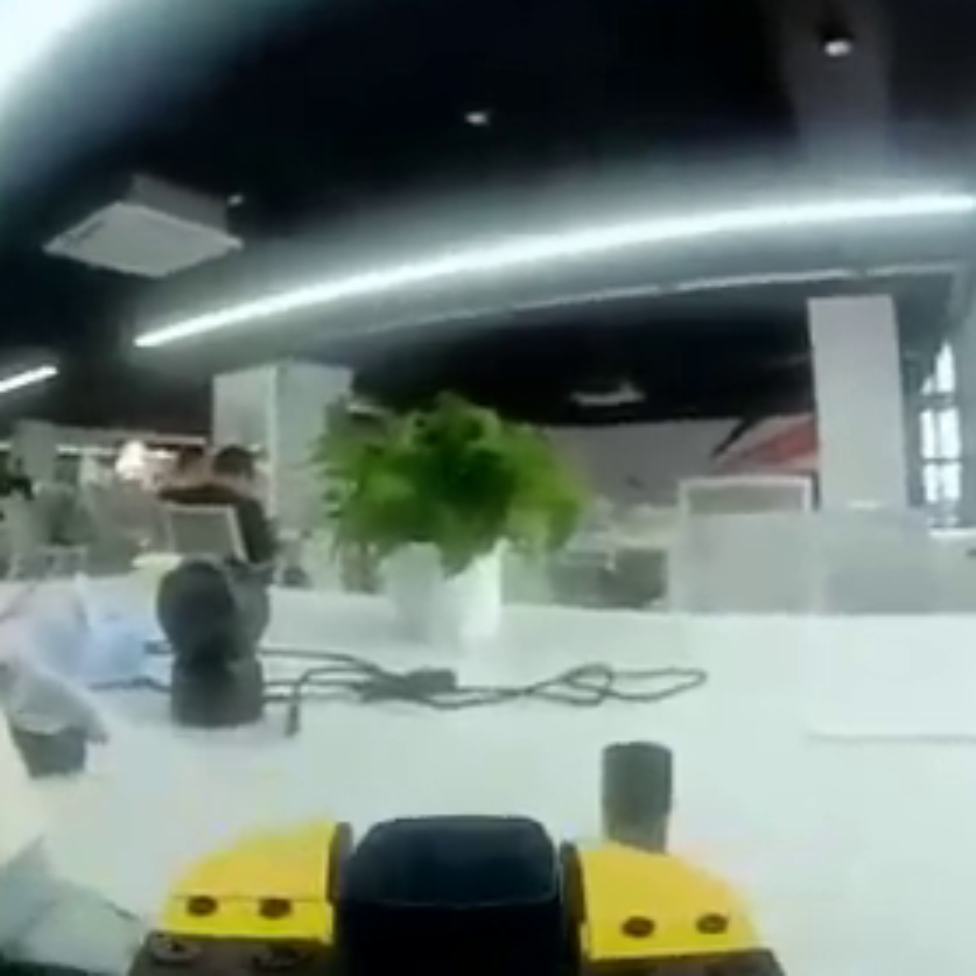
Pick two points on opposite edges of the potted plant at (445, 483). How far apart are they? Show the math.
Real span ≈ 23.5 cm
Endpoints: (379, 565), (499, 418)
Span in the image = √((499 − 379)² + (565 − 418)²) = 190 px
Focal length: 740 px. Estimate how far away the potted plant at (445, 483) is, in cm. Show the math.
Depth = focal length × real span ÷ span in the image = 740 × 23.5 ÷ 190 = 91.5 cm
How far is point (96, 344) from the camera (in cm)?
494.9
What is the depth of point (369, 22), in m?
2.279
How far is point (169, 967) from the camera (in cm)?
6.3
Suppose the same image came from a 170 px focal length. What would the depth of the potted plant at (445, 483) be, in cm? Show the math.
Depth = focal length × real span ÷ span in the image = 170 × 23.5 ÷ 190 = 21.0 cm
